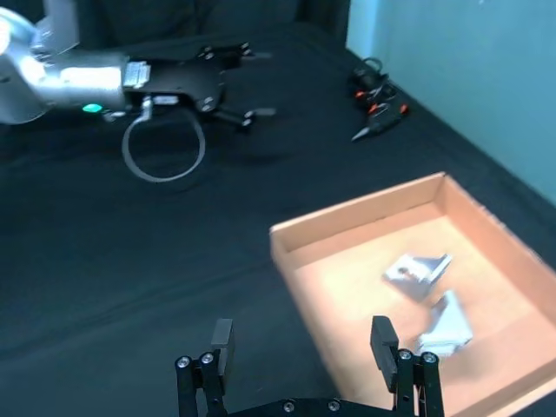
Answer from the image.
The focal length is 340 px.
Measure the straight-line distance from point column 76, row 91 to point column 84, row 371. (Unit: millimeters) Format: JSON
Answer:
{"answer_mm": 246}
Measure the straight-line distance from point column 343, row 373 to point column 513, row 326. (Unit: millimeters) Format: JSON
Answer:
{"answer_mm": 158}
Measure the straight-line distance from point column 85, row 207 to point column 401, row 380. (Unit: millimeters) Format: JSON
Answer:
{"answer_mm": 373}
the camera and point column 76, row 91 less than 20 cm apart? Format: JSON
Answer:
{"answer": false}
